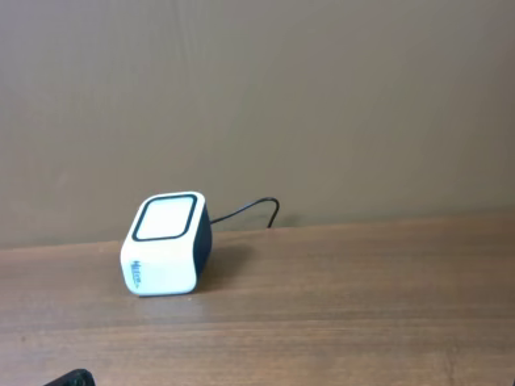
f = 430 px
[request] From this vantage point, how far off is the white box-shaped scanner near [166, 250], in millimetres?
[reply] I'd say 488 mm.
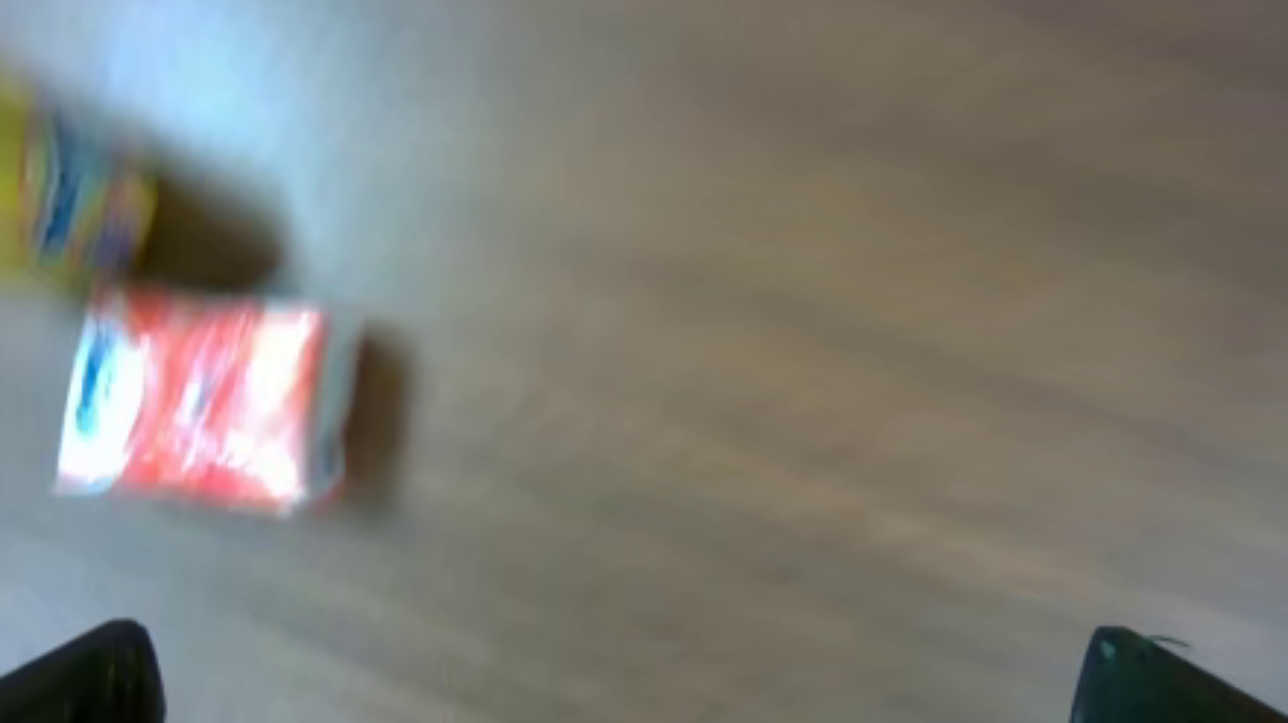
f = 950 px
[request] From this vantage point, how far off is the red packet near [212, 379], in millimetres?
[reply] I'd say 242 mm.
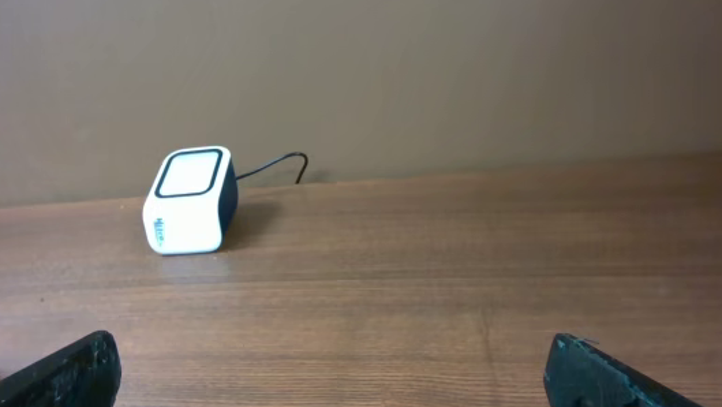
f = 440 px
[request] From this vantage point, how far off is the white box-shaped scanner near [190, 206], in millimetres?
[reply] I'd say 488 mm.
